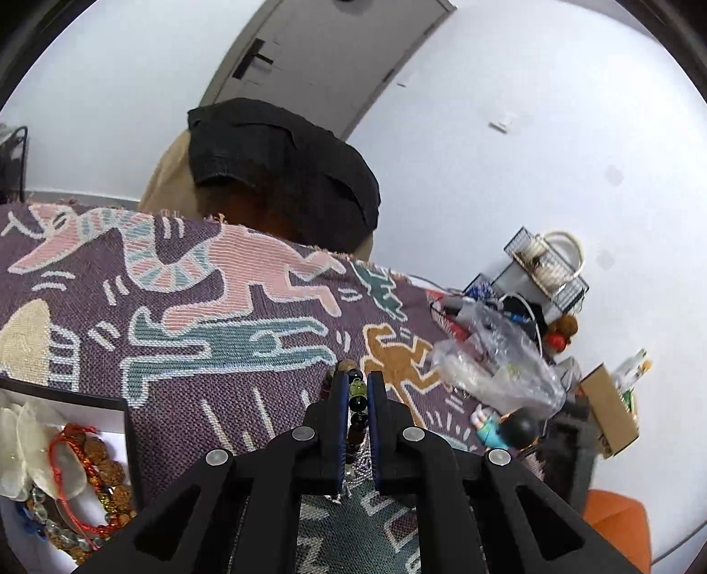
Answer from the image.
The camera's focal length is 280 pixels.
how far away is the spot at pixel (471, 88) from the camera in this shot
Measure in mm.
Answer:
961
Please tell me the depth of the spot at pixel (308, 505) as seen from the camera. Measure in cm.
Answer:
16.3
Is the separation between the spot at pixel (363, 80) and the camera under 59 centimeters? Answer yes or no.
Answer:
No
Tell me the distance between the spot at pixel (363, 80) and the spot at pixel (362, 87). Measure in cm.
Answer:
4.8
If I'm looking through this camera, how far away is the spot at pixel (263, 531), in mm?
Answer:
38
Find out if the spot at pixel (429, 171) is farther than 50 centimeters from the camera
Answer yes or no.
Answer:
Yes
